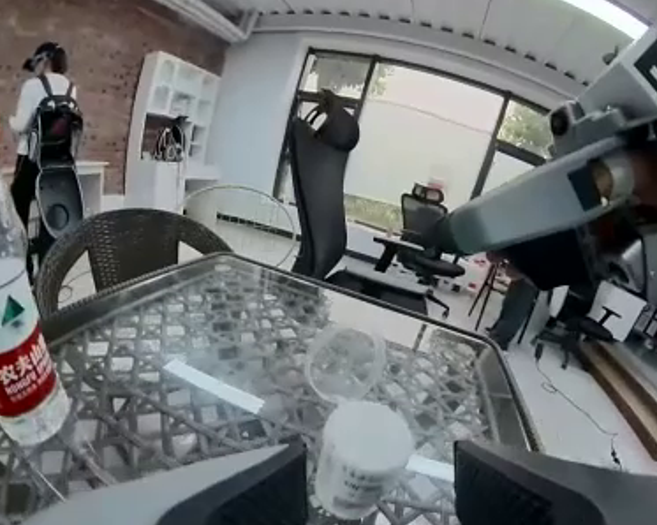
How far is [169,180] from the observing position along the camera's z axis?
8.910 ft

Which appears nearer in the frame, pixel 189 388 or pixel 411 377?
pixel 189 388

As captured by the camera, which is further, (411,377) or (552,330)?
(552,330)

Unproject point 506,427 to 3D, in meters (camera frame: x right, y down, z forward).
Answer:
(0.215, 0.199, 0.235)

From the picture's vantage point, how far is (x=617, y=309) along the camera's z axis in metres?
1.687

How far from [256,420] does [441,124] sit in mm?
3535

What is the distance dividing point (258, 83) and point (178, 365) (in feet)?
13.060

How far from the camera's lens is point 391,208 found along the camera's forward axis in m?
3.312

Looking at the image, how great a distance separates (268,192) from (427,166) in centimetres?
204.1

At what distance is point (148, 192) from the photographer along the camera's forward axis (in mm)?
2640

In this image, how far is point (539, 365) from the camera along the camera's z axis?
1.629m

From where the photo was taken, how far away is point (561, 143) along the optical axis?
14.1 centimetres

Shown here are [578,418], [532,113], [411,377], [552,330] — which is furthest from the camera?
[532,113]

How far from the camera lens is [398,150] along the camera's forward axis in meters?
3.134

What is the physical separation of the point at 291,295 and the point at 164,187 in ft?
9.484

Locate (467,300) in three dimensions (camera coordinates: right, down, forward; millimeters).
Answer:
(1596, 403, 2741)

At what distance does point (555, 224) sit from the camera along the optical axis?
9.2cm
